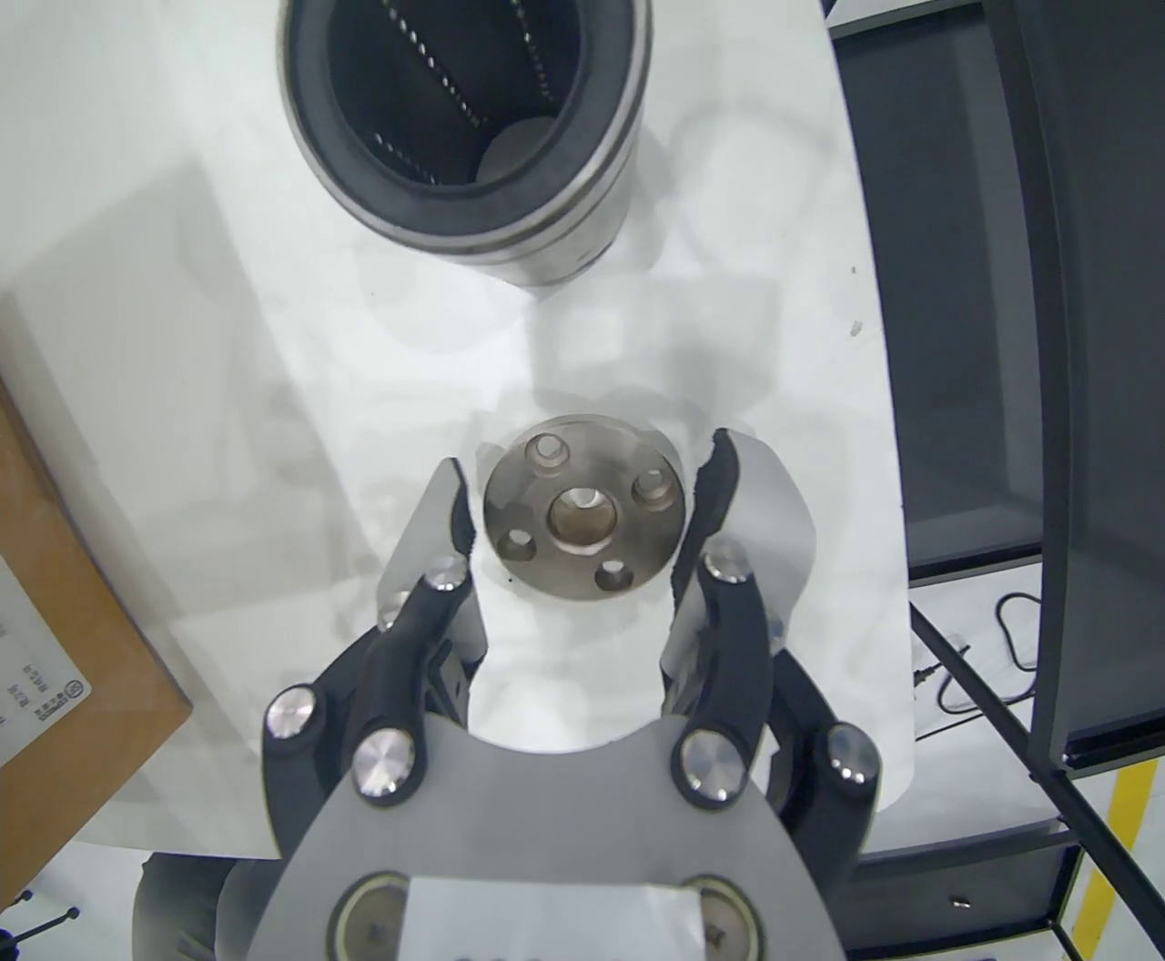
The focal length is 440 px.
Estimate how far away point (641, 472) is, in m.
0.11
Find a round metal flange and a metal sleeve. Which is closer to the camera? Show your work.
Round metal flange: at (582, 522), depth ≈ 11.8 cm
Metal sleeve: at (601, 182), depth ≈ 5.9 cm
Compare the depths: 5.9 < 11.8
Closer: metal sleeve
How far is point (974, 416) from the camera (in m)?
0.62
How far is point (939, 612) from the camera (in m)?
0.73
